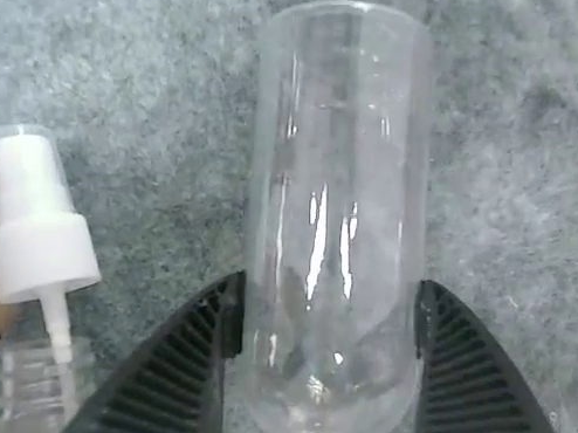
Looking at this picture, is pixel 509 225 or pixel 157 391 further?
pixel 509 225

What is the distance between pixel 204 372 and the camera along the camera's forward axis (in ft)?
0.374

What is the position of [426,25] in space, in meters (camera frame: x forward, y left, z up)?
(0.164, -0.043, 0.061)

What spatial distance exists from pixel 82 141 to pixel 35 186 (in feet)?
0.102

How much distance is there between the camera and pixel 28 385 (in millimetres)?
129

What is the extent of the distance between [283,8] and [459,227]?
0.289ft

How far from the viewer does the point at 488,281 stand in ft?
0.517

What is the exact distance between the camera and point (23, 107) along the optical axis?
16.5 cm

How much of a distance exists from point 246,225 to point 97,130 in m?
0.054

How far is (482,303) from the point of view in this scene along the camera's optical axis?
0.515 feet

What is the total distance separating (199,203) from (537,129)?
0.108m

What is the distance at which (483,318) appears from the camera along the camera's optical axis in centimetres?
15.7

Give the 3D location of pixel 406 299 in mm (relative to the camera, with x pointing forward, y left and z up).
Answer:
(142, -32, -23)

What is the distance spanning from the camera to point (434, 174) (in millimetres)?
161

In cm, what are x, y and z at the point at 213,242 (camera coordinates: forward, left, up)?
(16.2, 2.3, -0.8)

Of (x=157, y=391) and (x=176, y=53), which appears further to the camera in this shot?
(x=176, y=53)

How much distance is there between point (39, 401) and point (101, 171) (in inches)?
2.64

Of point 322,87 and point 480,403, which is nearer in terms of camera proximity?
point 480,403

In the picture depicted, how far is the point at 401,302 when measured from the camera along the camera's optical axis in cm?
14.2

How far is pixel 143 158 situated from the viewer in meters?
0.164

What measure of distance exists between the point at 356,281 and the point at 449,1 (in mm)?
96
